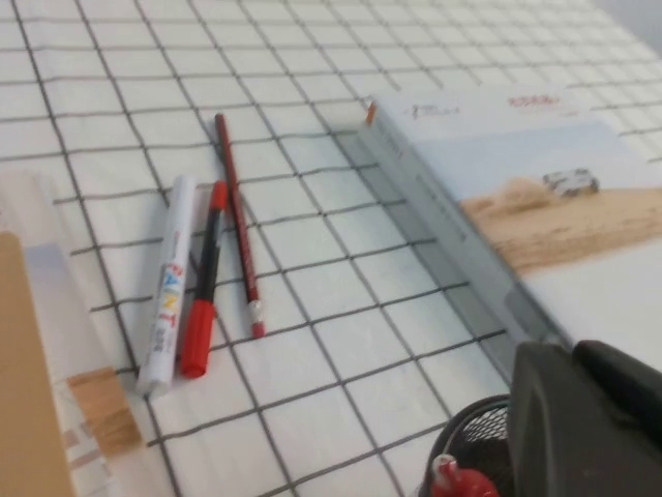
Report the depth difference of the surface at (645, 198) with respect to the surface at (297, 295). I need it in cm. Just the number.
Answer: 11.1
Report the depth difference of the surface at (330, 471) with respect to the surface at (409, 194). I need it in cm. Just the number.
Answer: -15.1
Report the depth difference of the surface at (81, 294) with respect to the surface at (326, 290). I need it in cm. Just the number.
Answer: -5.4
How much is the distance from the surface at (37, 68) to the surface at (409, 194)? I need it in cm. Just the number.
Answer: 27.0
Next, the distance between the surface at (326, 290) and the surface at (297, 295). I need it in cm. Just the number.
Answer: 1.9
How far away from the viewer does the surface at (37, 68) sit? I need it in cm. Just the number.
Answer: 43.4
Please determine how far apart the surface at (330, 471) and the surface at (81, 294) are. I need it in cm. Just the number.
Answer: 14.9
